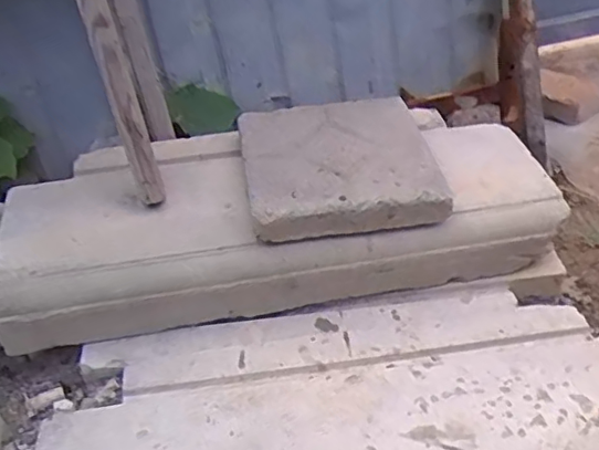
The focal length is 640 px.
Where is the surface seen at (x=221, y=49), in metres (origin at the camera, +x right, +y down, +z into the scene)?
(-0.126, -0.283, 1.037)

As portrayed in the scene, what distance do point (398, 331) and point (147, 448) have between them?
1.058 ft

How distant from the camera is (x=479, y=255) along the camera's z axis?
2.765ft

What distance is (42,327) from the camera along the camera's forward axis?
75.8 cm

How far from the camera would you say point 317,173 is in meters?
0.814

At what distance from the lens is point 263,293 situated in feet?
2.625

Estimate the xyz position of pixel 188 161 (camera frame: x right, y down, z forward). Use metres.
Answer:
(-0.160, -0.091, 0.923)

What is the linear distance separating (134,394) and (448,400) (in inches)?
13.87

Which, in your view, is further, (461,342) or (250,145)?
(250,145)

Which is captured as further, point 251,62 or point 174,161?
point 251,62

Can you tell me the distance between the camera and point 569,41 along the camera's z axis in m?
1.553

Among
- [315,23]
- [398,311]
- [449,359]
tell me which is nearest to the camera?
[449,359]

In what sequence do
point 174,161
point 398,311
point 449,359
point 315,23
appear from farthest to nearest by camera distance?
point 315,23
point 174,161
point 398,311
point 449,359

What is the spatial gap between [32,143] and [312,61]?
468 millimetres

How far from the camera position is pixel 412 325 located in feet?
2.617

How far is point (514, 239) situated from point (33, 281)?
0.602 metres

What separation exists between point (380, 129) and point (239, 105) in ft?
0.970

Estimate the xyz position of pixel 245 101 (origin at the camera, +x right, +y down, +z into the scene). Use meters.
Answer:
(-0.092, -0.212, 1.103)

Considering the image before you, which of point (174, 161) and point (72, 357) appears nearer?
point (72, 357)

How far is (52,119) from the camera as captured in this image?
102.5cm

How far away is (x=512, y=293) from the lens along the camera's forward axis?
2.791 feet

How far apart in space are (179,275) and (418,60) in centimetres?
59.5

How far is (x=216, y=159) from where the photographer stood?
3.033 ft
